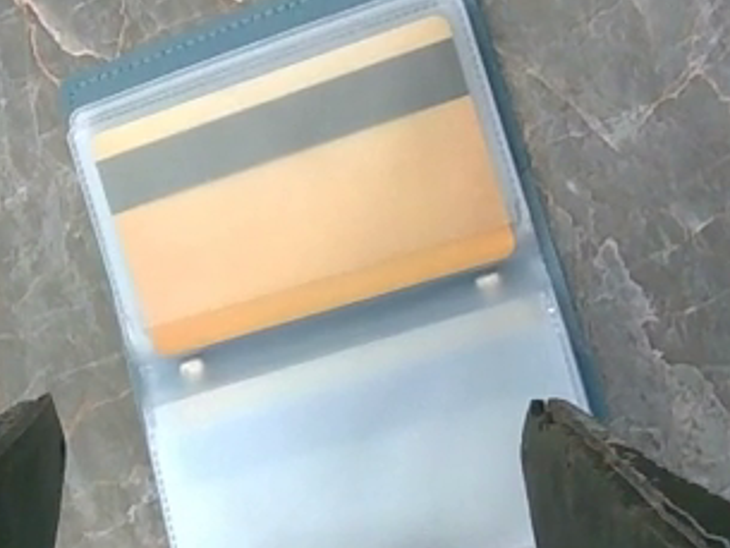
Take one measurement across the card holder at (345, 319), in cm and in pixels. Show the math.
Physical span ≈ 9.8 cm
Opposite edges: (141, 404), (566, 302)
Span in pixels = √((566 − 141)² + (404 − 302)²) = 437 px
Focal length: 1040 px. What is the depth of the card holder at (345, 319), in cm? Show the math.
Depth = focal length × physical span ÷ span in pixels = 1040 × 9.8 ÷ 437 = 23.3 cm
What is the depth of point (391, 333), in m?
0.225
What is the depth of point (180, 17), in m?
0.258
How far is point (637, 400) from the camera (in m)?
0.222
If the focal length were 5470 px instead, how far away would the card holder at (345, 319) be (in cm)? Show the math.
Depth = focal length × physical span ÷ span in pixels = 5470 × 9.8 ÷ 437 = 122.7 cm
